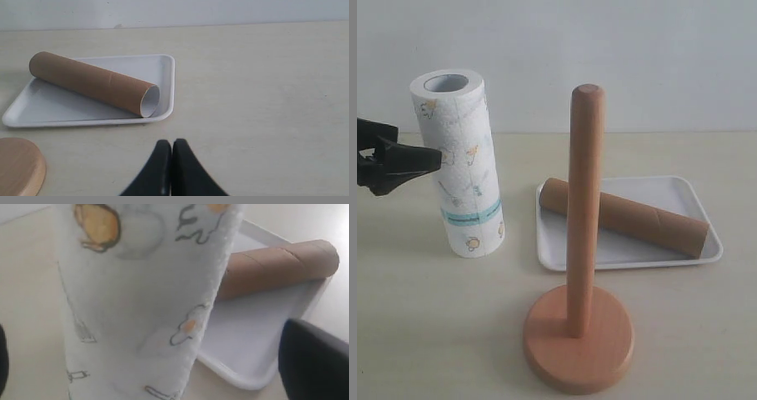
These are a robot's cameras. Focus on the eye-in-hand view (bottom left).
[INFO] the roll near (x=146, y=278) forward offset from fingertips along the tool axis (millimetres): 10
